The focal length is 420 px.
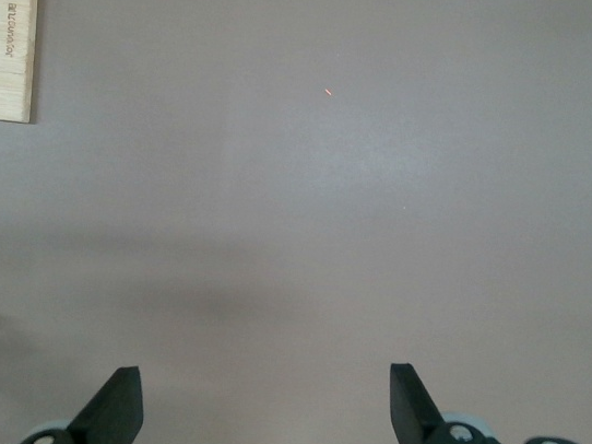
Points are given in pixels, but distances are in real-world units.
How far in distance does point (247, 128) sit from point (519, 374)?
54.1 centimetres

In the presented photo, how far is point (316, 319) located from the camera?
24.38 inches

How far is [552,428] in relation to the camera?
2.090 feet

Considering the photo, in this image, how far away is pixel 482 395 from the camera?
0.63 m

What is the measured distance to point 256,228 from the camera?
0.61m

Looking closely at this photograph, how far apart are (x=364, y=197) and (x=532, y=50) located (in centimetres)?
31.6

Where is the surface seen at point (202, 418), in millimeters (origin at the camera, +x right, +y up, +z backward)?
(-139, -292, -629)

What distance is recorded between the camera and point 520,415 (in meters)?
0.64

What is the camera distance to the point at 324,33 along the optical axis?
58.7cm

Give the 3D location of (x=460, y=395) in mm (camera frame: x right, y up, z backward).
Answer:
(245, -259, -631)

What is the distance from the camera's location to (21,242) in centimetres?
60.3

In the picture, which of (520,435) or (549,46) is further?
(520,435)

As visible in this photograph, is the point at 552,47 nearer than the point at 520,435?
Yes

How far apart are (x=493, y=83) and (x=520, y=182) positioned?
14.6cm

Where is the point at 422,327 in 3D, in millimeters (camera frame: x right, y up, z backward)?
(185, -155, -622)

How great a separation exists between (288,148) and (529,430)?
555mm

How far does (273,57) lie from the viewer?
1.930 feet

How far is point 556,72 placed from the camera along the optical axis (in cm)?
59.5

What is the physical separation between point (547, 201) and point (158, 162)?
1.846 ft

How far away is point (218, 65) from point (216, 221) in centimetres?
22.0

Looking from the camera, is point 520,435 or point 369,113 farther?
point 520,435
